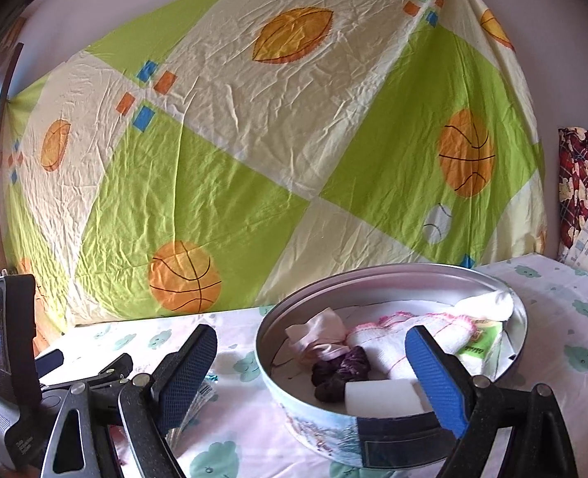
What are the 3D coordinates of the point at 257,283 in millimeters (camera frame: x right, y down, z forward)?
(-65, 77, 434)

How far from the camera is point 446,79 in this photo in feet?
1.102

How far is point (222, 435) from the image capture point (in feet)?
0.567

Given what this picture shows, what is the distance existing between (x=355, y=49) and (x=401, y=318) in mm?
420

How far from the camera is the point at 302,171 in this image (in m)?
0.370

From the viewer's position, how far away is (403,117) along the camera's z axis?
0.362 meters

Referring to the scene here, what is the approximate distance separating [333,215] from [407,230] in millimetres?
133

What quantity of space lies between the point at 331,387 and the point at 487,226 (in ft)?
1.383

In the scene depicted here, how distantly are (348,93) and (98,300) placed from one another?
642mm

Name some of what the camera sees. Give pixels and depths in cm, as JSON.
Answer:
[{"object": "cookie tin", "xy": [323, 426], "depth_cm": 12.3}, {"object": "white sponge block", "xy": [383, 400], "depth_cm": 14.7}, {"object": "pink-edged white cloth", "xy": [387, 342], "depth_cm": 21.5}]

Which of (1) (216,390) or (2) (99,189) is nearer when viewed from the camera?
(1) (216,390)

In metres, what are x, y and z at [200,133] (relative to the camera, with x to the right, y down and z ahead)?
(-0.149, -0.166, 0.355)

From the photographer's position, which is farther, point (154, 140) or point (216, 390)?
point (154, 140)

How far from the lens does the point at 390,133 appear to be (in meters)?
0.368

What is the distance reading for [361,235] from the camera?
41.5cm

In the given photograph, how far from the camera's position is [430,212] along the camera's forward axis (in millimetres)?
390

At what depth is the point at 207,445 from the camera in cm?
16.0
